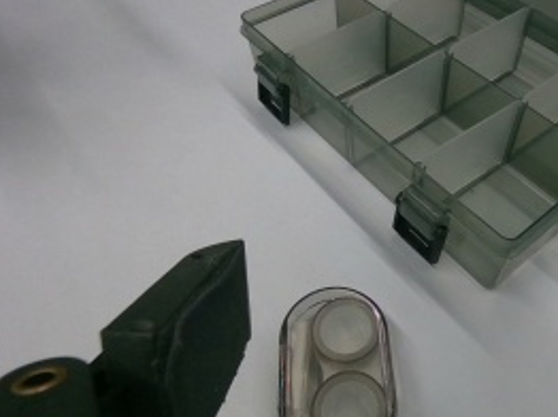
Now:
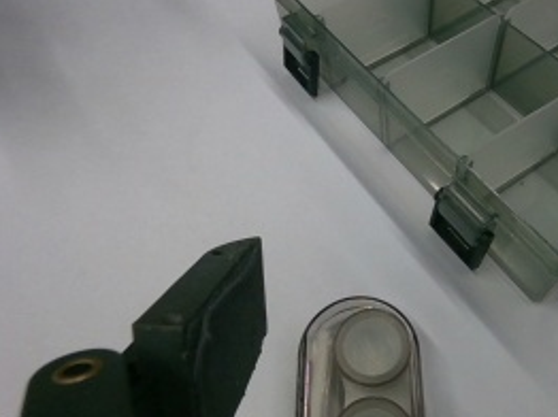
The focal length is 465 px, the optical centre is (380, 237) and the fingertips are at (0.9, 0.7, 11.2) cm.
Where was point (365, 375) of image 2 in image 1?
[340, 353]
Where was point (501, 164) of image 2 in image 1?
[450, 171]
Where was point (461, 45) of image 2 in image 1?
[412, 75]
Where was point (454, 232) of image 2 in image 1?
[414, 232]
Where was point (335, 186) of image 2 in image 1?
[307, 200]
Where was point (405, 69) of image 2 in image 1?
[365, 95]
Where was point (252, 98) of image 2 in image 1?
[230, 128]
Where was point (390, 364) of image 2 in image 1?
[363, 343]
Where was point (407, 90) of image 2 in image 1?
[369, 113]
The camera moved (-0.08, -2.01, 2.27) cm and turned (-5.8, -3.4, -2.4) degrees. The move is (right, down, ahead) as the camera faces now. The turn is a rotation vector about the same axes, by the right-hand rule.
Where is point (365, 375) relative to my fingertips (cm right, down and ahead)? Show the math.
In image 1: (340, 353)
Lens distortion: small
With the camera's turn undone = (340, 353) rotated by (5.8, 3.4, 2.4) degrees = (364, 303)
Shift in y = 303 - 375 = -72 px
Pixels from centre = 303 - 237 = 66 px
Depth = (focal length * move down - pixels from centre * move ahead) / shift = (465 * (-2.01) - 66 * 2.27) / (-72) = (-934.65 - 149.82) / (-72) = -1084.47 / (-72) = 15.1 cm
Right of the camera = (x - centre x) * depth / focal length = (365 - 380) * 15.1 / 465 = -0.5 cm
Down from the camera = (y - centre y) * depth / focal length = (375 - 237) * 15.1 / 465 = 4.5 cm
From the fingertips = (right, down, depth) - fingertips = (-0.5, 4.5, 15.1) - (0.9, 0.7, 11.2) = (-1.4, 3.8, 3.9) cm
Is that point where the fingertips would close? no
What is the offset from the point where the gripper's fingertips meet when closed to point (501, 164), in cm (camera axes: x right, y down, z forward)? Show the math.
In image 1: (450, 171)
Lens distortion: small
With the camera's turn undone = (450, 171) rotated by (5.8, 3.4, 2.4) degrees = (484, 125)
Shift in y = 125 - 164 = -39 px
Pixels from centre = 125 - 237 = -112 px
Depth = (focal length * move down - pixels from centre * move ahead) / shift = (465 * (-2.01) - (-112) * 2.27) / (-39) = (-934.65 - (-254.24)) / (-39) = -680.41 / (-39) = 17.4 cm
Right of the camera = (x - centre x) * depth / focal length = (501 - 380) * 17.4 / 465 = 4.5 cm
Down from the camera = (y - centre y) * depth / focal length = (164 - 237) * 17.4 / 465 = -2.7 cm
From the fingertips = (right, down, depth) - fingertips = (4.5, -2.7, 17.4) - (0.9, 0.7, 11.2) = (3.6, -3.4, 6.2) cm
Is that point where the fingertips would close? no
